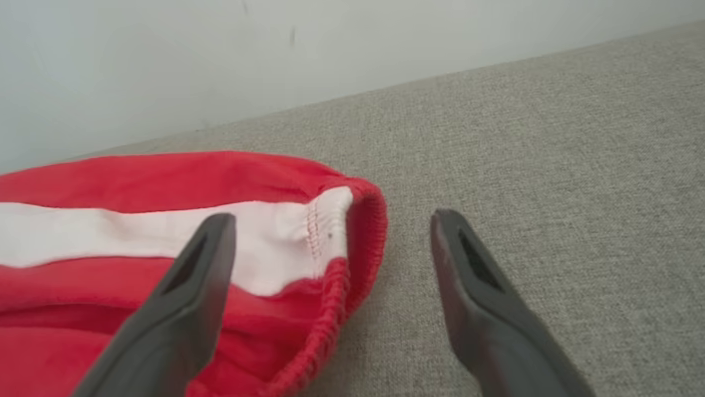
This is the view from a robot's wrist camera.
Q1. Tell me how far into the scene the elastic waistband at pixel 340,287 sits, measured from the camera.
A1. 122 mm

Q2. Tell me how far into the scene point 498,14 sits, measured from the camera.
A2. 407 mm

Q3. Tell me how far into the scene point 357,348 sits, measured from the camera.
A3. 143 mm

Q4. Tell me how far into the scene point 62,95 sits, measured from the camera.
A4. 479 mm

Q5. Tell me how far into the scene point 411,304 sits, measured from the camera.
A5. 151 mm

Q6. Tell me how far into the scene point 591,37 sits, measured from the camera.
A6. 410 mm

